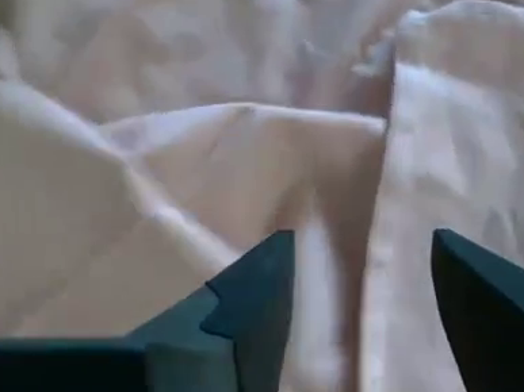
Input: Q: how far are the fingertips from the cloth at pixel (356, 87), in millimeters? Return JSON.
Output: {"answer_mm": 110}
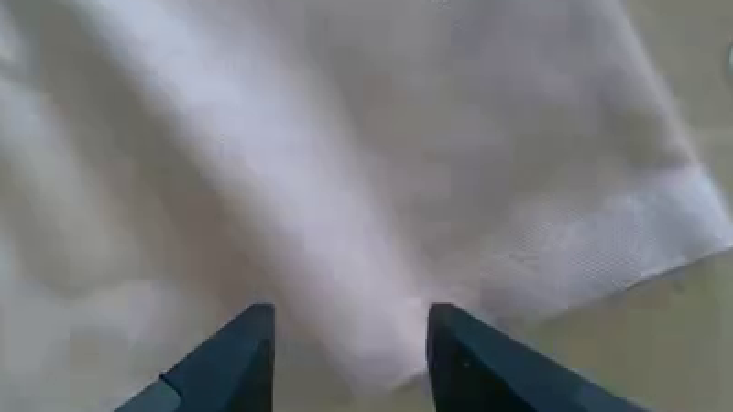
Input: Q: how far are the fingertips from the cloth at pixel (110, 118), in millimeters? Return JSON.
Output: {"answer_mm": 95}
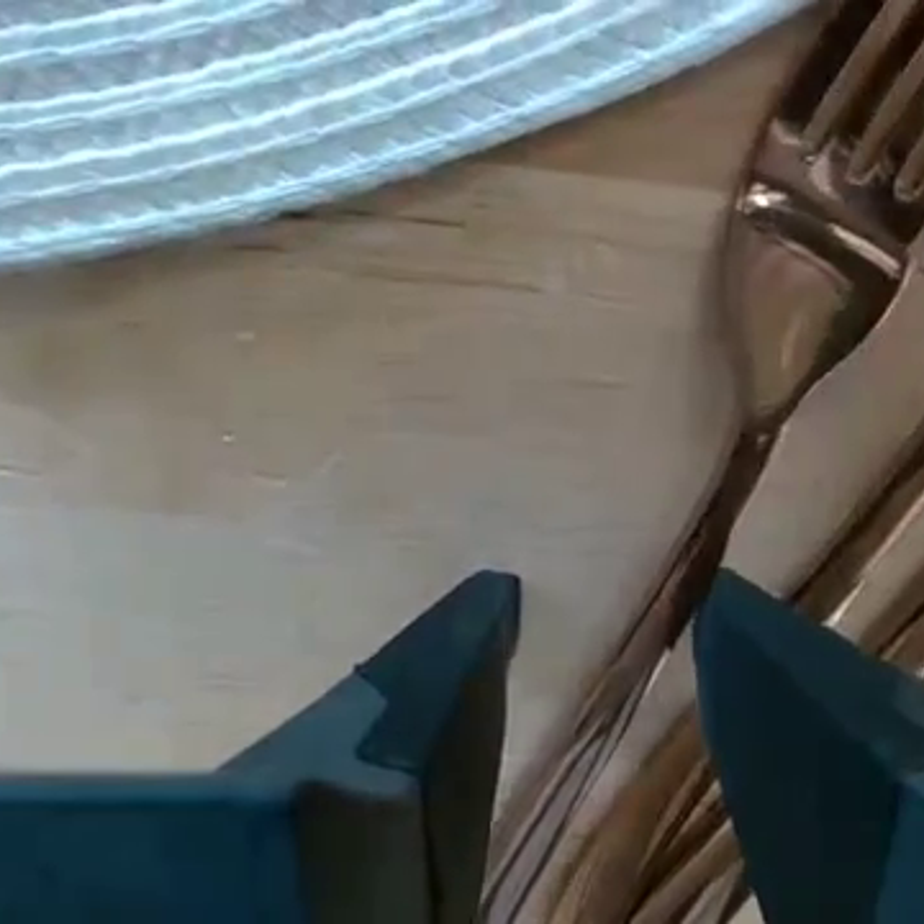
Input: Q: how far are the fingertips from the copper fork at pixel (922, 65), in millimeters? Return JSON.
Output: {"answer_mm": 70}
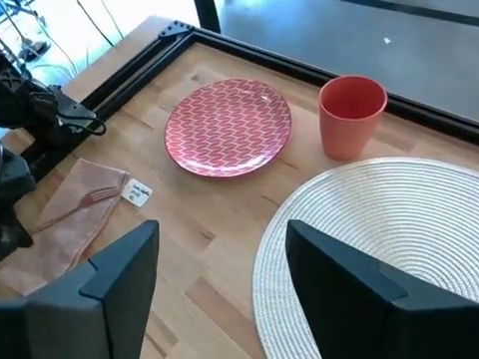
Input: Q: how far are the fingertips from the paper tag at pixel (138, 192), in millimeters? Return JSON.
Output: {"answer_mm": 437}
